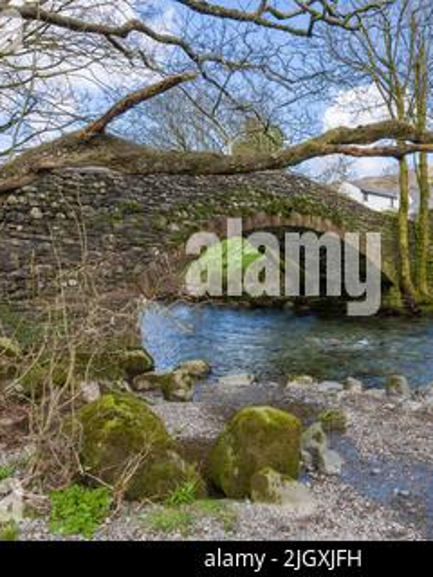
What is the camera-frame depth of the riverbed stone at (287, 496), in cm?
263.1
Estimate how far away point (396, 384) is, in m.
5.445
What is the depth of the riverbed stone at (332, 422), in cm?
416.4
